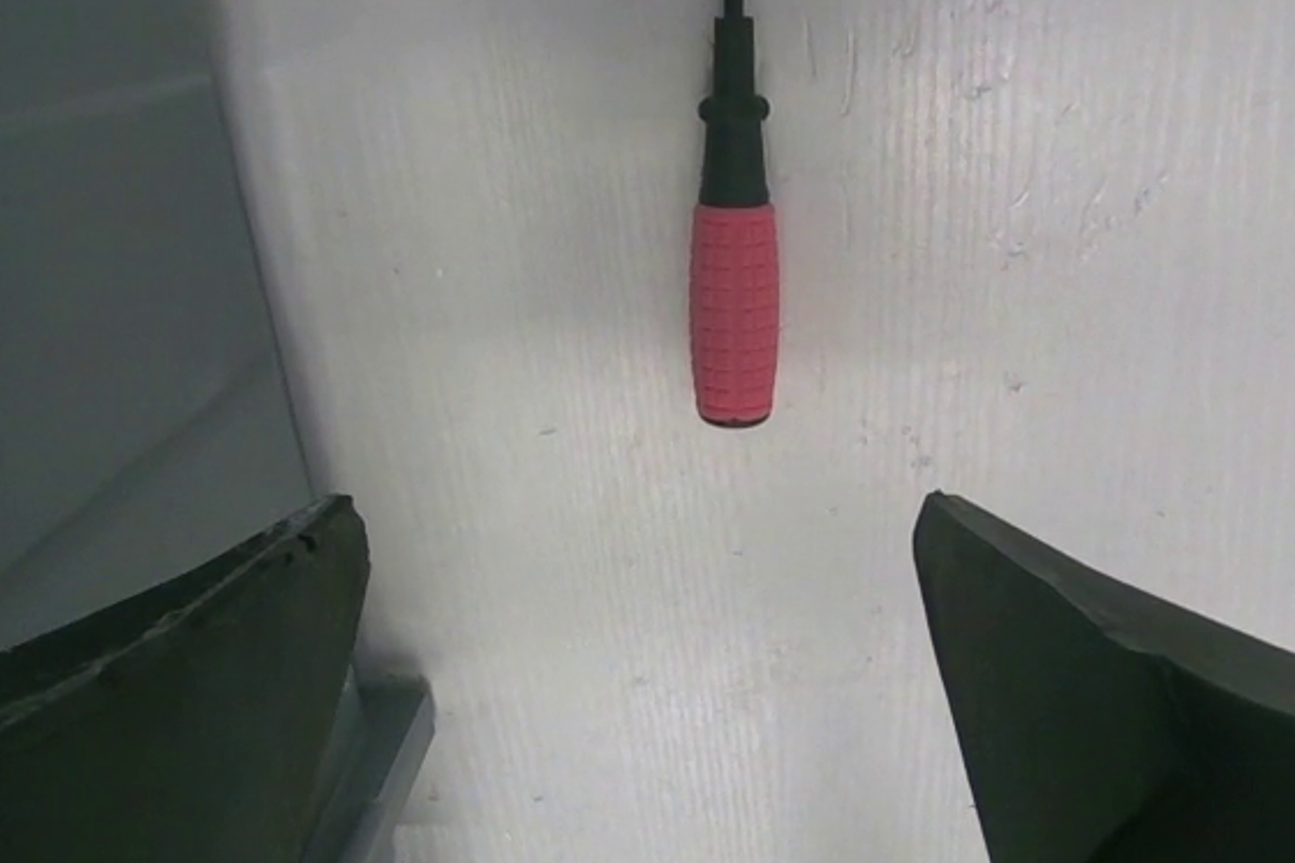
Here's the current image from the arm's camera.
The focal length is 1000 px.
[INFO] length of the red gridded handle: 53 mm
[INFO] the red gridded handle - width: 21 mm
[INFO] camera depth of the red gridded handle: 231 mm
